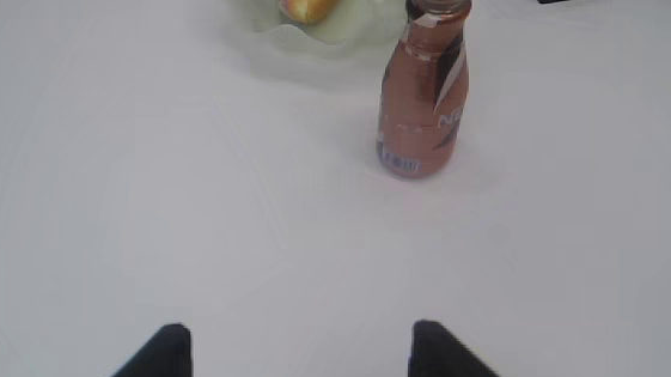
The arm's lateral step to align the jaws with the bottle is 7.9 centimetres to the right.
In the end effector frame, the vertical misalignment between the approach axis and the bottle is 1.5 centimetres up.
In the gripper's forward direction, the gap from the tips to the bottle measures 26.3 centimetres.
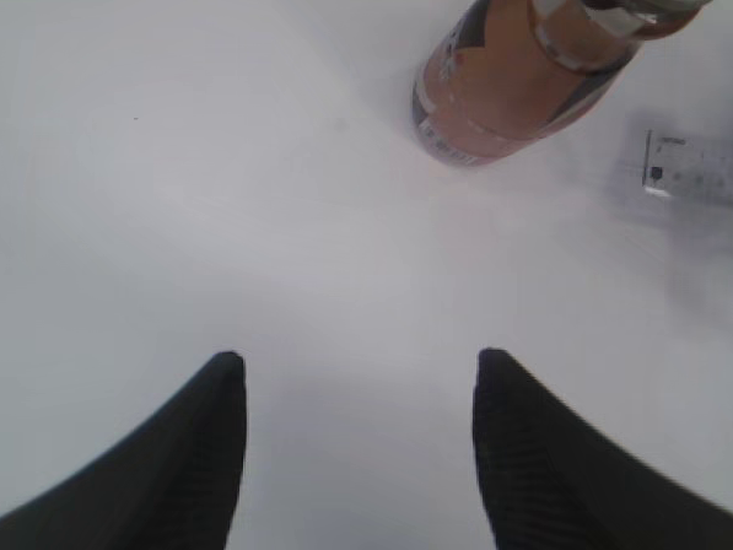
The arm's lateral step to align the jaws with the bottle is 5.4 centimetres to the right.
In the end effector frame, the vertical misalignment between the approach axis and the bottle is 6.2 centimetres up.
In the gripper's forward direction, the gap from the tips to the bottle measures 8.5 centimetres.
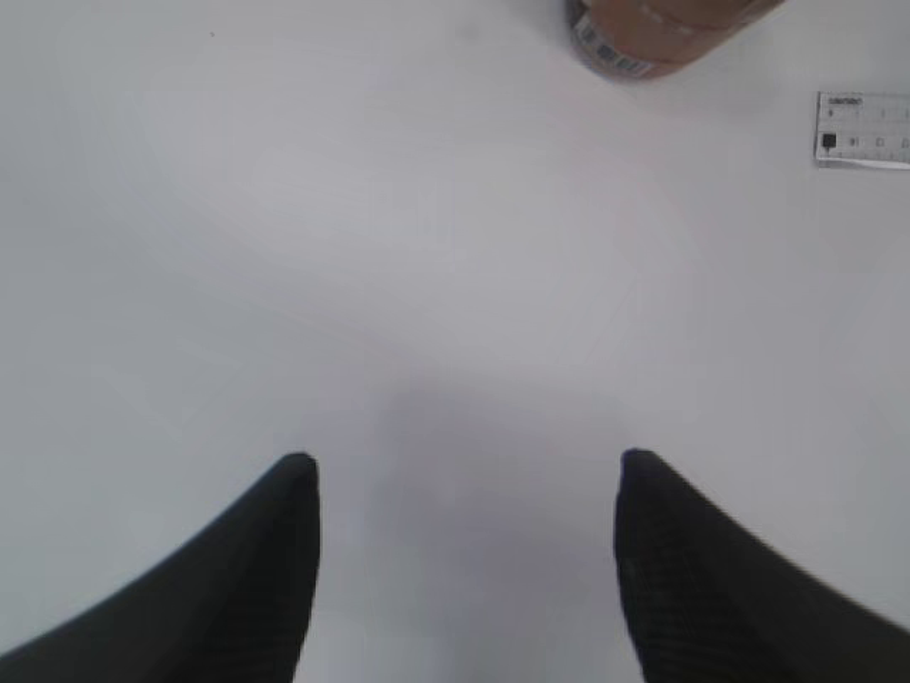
The arm's lateral step to align the jaws with the bottle is 5.2 centimetres to the right.
In the end effector frame, the vertical misalignment between the approach axis and the ruler is 4.3 centimetres up.
In the gripper's forward direction, the gap from the tips to the ruler measures 18.2 centimetres.
